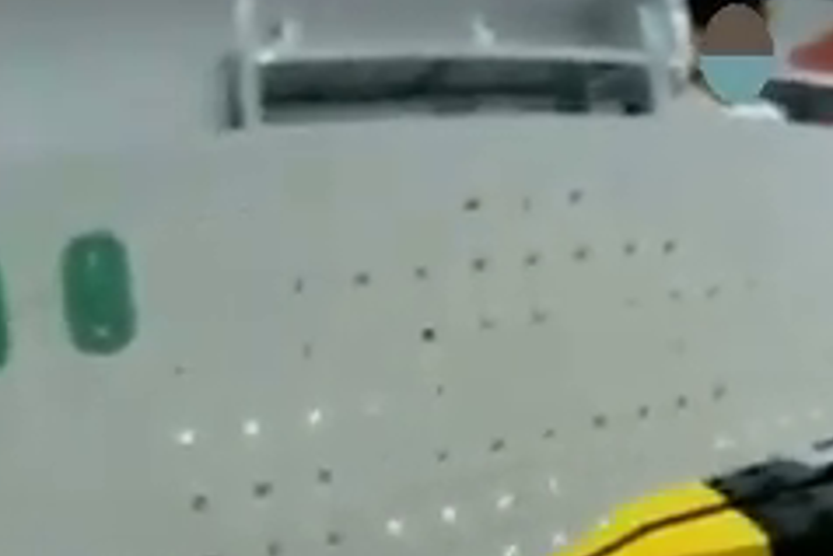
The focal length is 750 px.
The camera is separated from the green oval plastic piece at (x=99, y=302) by twenty-six centimetres.
